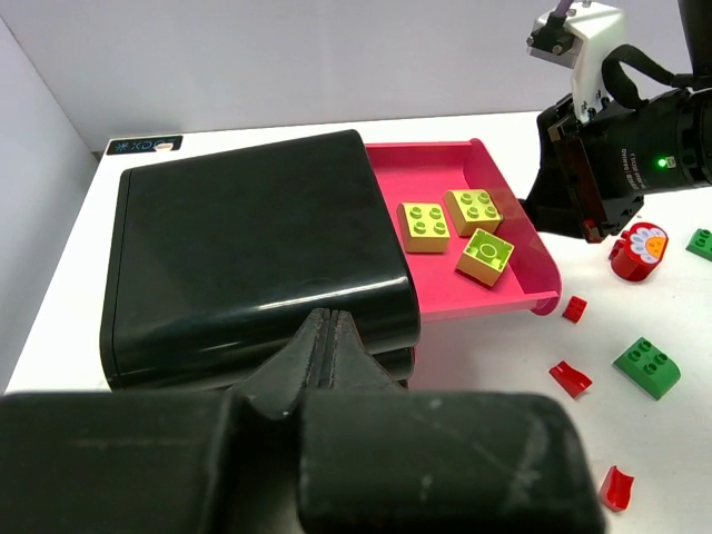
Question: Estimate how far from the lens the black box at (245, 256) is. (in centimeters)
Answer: 28.2 centimeters

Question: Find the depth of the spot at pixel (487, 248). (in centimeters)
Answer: 32.6 centimeters

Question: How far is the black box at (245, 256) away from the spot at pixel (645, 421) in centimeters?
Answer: 37.9 centimeters

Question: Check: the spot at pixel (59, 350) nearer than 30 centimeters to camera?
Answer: no

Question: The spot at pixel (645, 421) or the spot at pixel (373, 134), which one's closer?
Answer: the spot at pixel (645, 421)

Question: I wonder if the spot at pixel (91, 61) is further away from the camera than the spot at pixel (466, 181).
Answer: yes

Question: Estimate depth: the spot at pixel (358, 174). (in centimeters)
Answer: 32.1 centimeters

